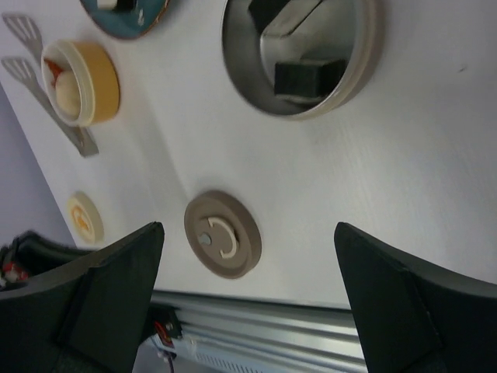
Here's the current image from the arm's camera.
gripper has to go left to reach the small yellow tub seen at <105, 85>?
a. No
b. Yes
b
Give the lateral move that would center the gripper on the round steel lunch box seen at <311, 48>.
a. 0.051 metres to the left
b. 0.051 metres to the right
b
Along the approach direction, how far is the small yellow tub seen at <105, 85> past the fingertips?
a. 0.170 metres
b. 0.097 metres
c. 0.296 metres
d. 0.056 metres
c
